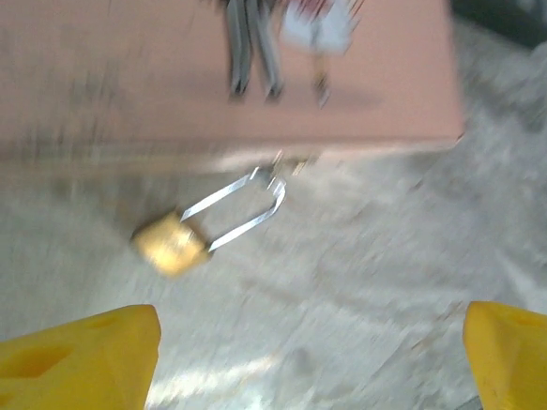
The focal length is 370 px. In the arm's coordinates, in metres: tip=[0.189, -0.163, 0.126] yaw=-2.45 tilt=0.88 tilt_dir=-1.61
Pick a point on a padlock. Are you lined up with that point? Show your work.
Padlock: pixel (172, 241)
Going straight down, the gripper lands at: (163, 286)
Error right in the image ≈ -0.003 m
Error up in the image ≈ 0.022 m
Image right, in the arm's axes = (cos(yaw), sin(yaw)) = (cos(-2.45), sin(-2.45)) = (-0.770, -0.638)
Image up, in the arm's axes = (-sin(yaw), cos(yaw)) = (0.638, -0.770)
Move = error right × image right + error up × image up = -0.003 × (-0.770, -0.638) + 0.022 × (0.638, -0.770) = (0.016, -0.015) m
Target = tip + move = (0.189, -0.163) + (0.016, -0.015) = (0.205, -0.178) m
Distance to move = √(0.016² + (-0.015)²) = 0.022 m
Lined up (within 0.02 m)? 0.022 ≥ 0.02, so no
